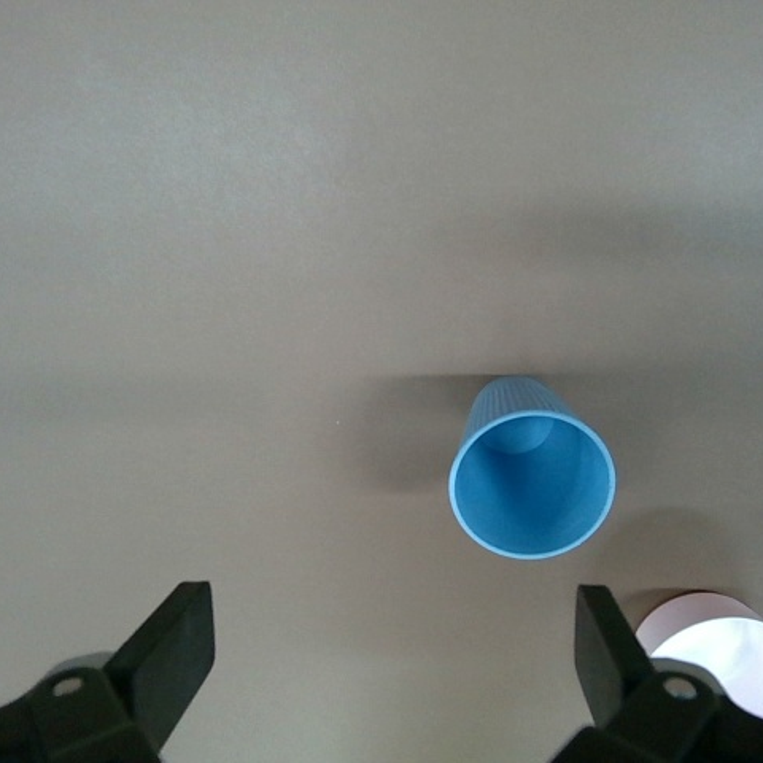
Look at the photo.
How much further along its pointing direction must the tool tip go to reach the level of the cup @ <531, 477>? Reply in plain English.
The cup @ <531, 477> is 8.4 in ahead.
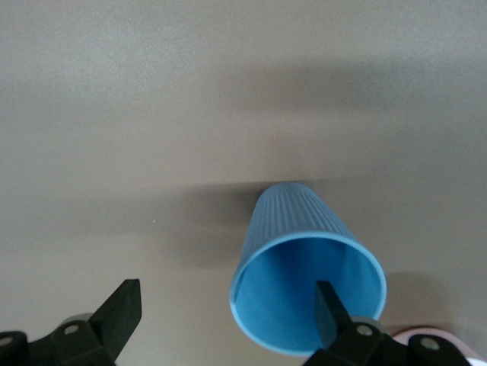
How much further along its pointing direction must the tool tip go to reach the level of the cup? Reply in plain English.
The cup is 1.1 in ahead.
